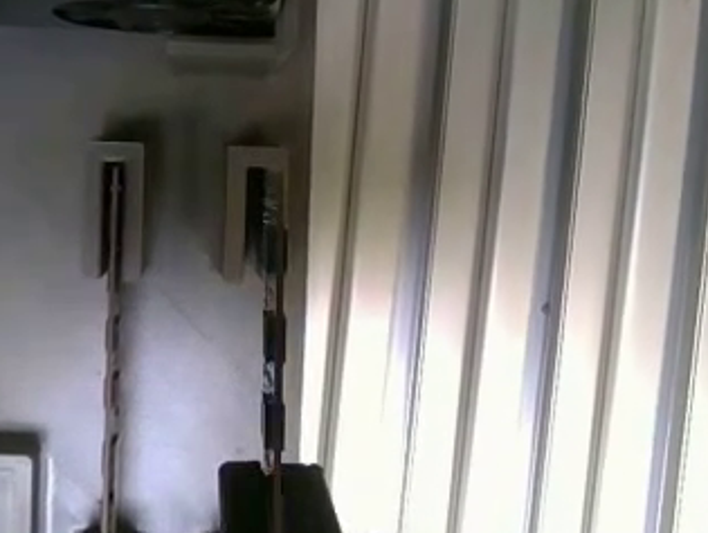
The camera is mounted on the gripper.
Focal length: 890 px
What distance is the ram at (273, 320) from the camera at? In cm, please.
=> 20.7 cm
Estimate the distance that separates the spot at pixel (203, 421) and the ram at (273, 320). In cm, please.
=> 5.6 cm
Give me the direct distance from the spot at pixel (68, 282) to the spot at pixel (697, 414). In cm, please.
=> 18.5 cm
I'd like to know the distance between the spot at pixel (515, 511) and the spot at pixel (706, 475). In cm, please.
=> 5.7 cm
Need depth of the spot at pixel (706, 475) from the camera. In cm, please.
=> 28.1 cm
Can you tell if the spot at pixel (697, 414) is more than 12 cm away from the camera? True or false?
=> True
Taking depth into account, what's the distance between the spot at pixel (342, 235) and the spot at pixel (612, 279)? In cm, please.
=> 7.9 cm
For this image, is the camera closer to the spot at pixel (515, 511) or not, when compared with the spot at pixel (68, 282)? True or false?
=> False
